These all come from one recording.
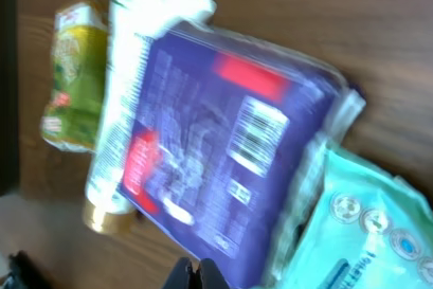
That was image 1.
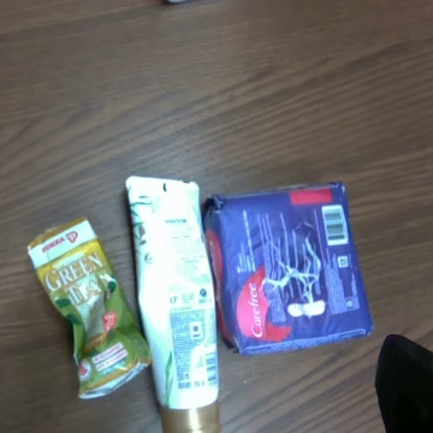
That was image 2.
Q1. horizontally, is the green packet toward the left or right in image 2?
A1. left

